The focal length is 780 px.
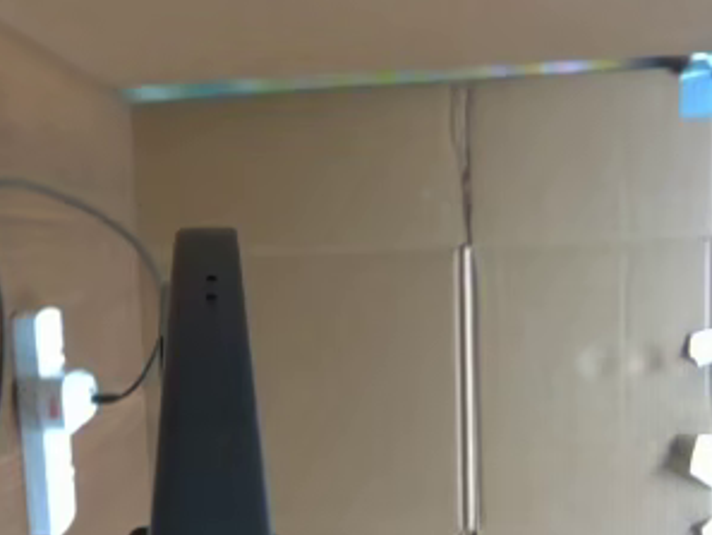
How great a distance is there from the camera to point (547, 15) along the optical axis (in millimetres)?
788

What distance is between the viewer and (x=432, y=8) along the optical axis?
28.69 inches

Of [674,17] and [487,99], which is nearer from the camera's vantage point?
[674,17]

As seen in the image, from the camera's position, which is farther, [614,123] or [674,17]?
[614,123]

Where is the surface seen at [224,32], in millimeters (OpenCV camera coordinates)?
(-129, -227, 750)

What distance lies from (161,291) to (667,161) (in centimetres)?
66.6

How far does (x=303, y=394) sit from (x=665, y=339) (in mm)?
459

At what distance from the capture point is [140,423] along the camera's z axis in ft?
3.363

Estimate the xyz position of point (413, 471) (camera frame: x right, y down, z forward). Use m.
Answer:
(0.072, 0.273, 1.060)

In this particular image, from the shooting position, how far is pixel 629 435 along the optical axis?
3.452 ft

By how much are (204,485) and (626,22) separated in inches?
33.29

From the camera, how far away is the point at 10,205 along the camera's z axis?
0.655 meters

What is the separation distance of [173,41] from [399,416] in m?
0.564

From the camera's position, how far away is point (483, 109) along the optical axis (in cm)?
103.6

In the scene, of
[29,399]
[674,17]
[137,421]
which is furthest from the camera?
[137,421]

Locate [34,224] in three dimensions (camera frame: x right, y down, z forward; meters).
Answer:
(-0.306, -0.042, 0.707)

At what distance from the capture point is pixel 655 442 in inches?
41.42

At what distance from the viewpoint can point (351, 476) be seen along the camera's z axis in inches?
41.80

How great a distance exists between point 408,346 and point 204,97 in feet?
1.417

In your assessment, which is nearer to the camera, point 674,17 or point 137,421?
point 674,17

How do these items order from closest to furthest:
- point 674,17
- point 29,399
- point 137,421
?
point 29,399
point 674,17
point 137,421

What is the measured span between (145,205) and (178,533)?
3.363 feet

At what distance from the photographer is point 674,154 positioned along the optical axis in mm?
1033
